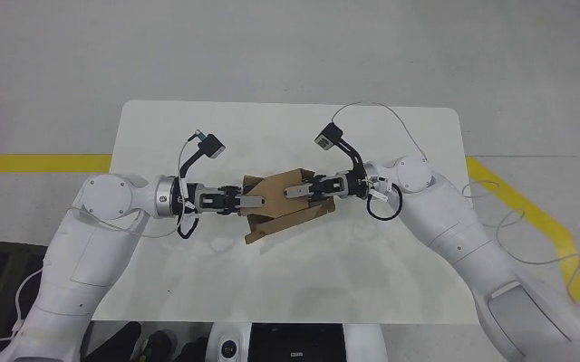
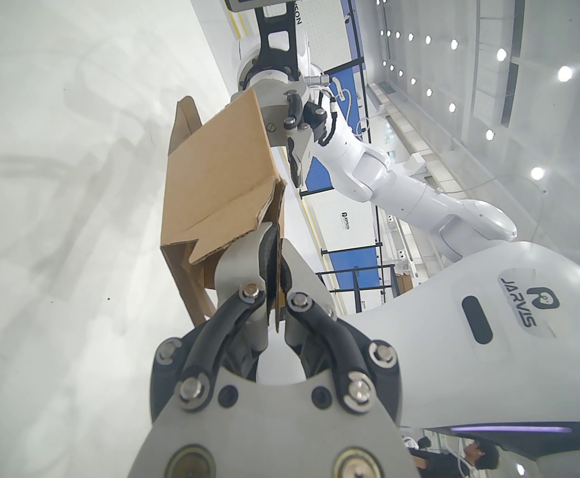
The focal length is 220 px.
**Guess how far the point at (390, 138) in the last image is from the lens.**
579.4 cm

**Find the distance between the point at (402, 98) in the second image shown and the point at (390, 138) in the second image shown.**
112.8 cm

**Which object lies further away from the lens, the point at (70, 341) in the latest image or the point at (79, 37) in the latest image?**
the point at (79, 37) in the latest image

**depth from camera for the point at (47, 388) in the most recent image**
14.9 cm

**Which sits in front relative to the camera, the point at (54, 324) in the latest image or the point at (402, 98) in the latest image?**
the point at (54, 324) in the latest image

